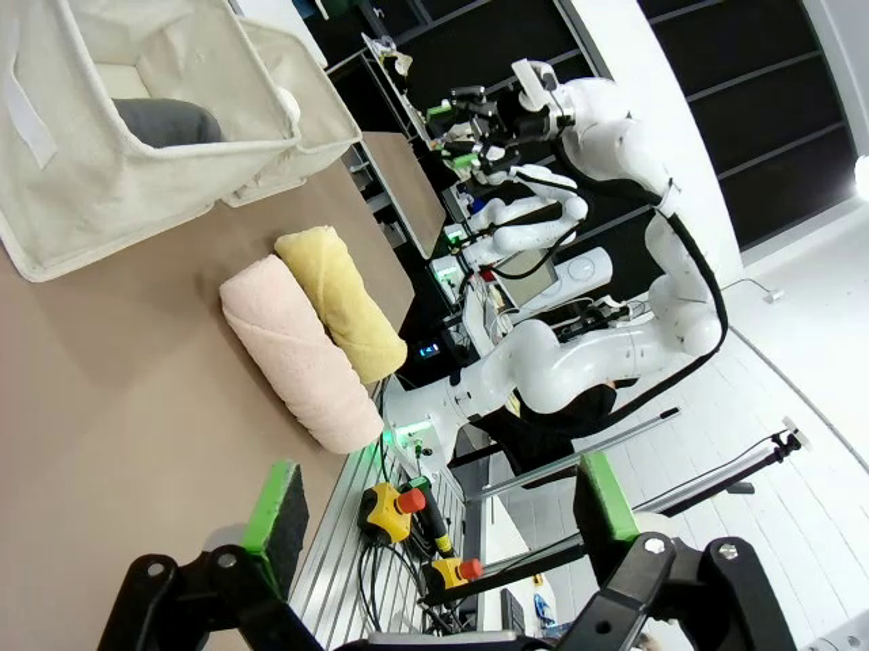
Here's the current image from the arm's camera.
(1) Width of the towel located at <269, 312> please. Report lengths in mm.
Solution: Edge to edge, the towel located at <269, 312> spans 72 mm.
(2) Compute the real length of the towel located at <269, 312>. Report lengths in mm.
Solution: Measured end to end, the towel located at <269, 312> is approximately 210 mm.
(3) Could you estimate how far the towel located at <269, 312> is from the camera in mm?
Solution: From the viewpoint of this photo, the towel located at <269, 312> is 433 mm away.
